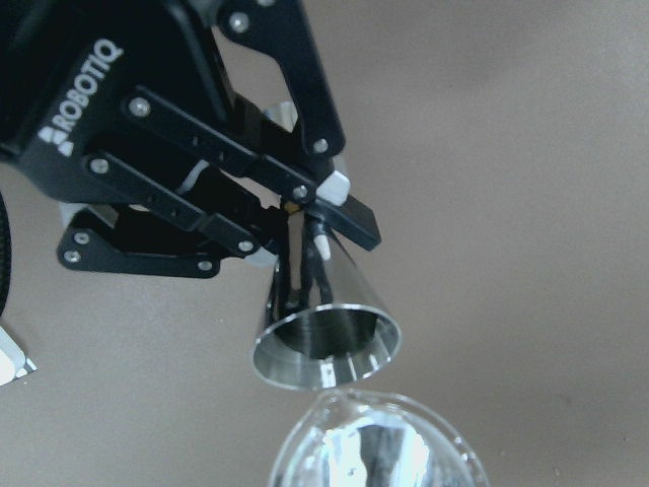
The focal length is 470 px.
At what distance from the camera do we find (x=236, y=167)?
0.13m

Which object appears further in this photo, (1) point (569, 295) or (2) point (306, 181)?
(1) point (569, 295)

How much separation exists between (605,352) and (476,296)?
0.385 ft

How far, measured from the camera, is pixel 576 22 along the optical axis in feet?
0.91

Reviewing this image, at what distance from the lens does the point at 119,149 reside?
121 millimetres

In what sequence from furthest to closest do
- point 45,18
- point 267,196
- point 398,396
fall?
point 398,396
point 267,196
point 45,18

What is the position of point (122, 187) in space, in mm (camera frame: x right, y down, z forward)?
(-54, -15, 125)

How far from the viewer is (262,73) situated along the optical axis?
299mm

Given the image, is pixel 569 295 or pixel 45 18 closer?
pixel 45 18

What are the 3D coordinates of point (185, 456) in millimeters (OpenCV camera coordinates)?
(-133, 202, 442)

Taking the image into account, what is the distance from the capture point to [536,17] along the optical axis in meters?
0.28

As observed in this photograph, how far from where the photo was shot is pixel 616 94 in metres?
0.29

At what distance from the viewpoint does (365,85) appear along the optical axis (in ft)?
0.98

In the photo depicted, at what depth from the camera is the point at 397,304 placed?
0.36 metres

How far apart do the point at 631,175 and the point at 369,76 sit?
0.611 ft

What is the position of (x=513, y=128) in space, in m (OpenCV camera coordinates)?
(0.122, -0.074, 0.303)

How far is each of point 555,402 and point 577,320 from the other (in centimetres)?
8.1

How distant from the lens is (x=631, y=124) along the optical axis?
0.30m

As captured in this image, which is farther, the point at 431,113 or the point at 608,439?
the point at 608,439

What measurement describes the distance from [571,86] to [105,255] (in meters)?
0.28

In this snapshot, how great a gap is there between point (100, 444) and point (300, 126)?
43.9 cm

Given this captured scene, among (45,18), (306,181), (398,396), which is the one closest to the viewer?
(45,18)

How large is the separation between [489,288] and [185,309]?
0.777ft
